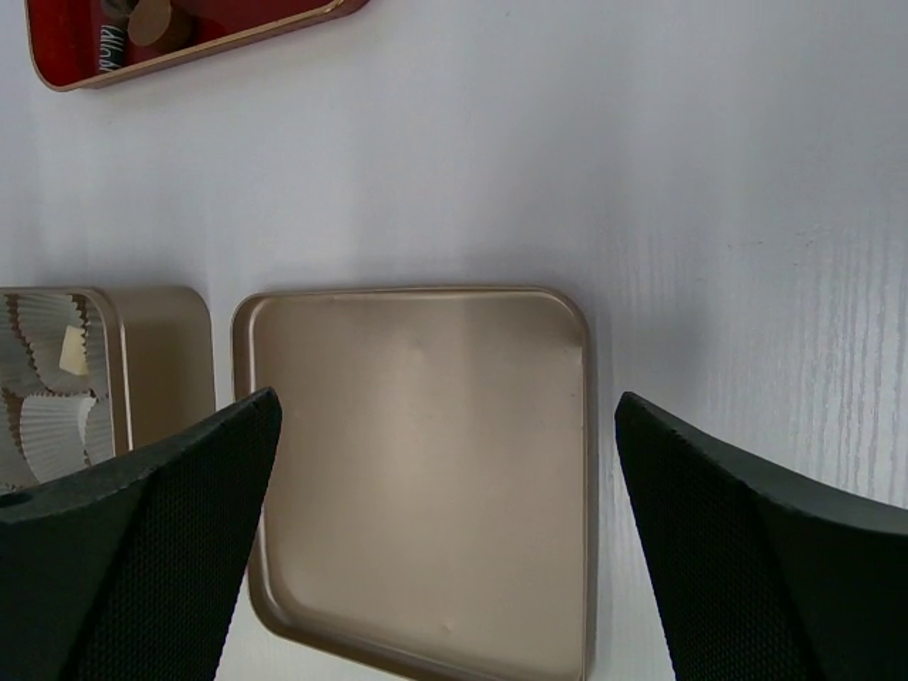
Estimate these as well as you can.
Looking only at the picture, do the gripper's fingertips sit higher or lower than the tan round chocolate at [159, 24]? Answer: Lower
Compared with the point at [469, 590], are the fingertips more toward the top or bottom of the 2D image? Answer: Top
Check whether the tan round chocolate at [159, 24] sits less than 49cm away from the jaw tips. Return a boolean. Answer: True
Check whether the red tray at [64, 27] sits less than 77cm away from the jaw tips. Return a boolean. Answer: True
